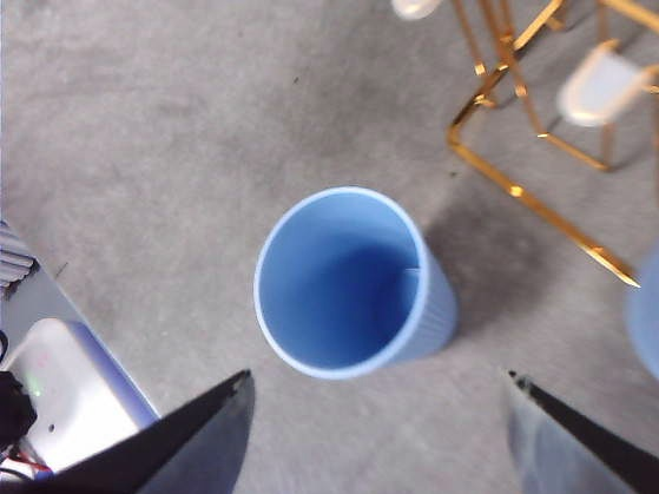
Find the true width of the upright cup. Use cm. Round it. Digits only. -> 8
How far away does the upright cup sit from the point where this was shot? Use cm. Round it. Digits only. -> 30
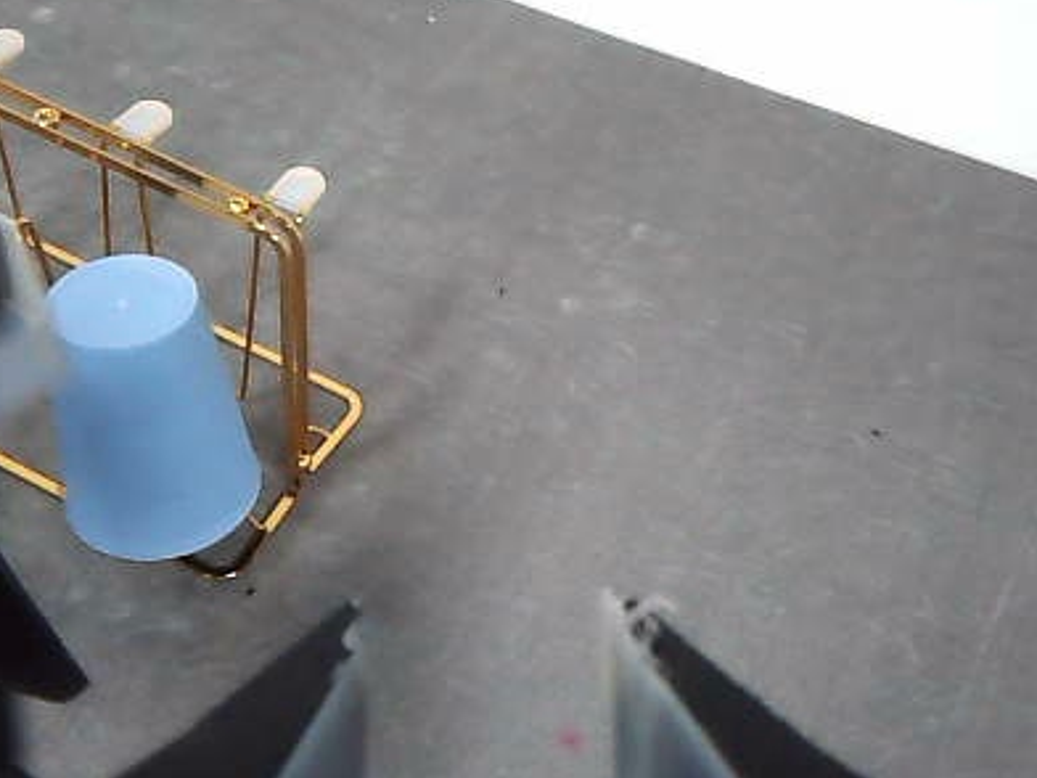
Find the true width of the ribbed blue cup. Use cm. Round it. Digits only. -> 7
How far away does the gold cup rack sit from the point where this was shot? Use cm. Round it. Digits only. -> 47
